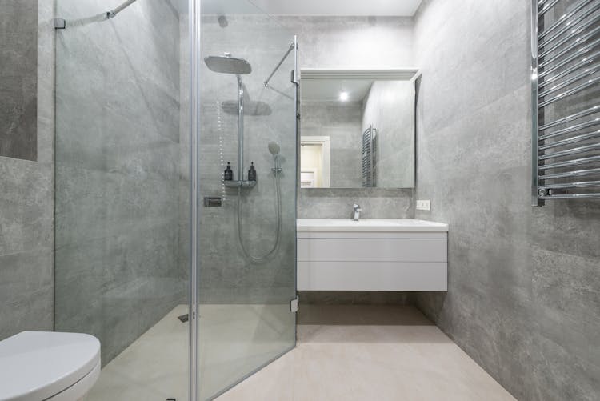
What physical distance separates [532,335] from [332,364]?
0.95 meters

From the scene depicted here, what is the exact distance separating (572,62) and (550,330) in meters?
1.05

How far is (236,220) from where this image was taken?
1244 mm

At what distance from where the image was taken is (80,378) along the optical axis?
632 millimetres

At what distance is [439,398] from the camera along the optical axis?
1.16 metres

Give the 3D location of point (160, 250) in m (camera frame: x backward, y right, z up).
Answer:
(-1.07, -0.61, -0.22)

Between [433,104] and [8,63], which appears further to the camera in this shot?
[433,104]

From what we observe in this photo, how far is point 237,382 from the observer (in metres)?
1.24

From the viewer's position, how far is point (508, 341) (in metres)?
1.18

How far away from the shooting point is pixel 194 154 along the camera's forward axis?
1062mm

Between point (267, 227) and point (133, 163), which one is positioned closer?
point (133, 163)

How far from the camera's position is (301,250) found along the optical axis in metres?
1.58

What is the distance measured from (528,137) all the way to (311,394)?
154cm

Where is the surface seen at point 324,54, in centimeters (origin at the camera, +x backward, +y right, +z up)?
(-209, 21, 124)

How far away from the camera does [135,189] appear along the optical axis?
3.50ft

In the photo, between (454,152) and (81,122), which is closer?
(81,122)

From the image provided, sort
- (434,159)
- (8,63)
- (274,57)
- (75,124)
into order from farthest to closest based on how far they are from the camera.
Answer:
(434,159) → (274,57) → (75,124) → (8,63)

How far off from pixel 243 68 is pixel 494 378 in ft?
6.81

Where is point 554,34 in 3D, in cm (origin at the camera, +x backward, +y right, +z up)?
(-95, 99, 64)

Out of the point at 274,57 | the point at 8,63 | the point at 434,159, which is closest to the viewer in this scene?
the point at 8,63

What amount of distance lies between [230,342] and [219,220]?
2.03 ft

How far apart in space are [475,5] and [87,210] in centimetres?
227

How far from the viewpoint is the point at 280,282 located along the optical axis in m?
1.48
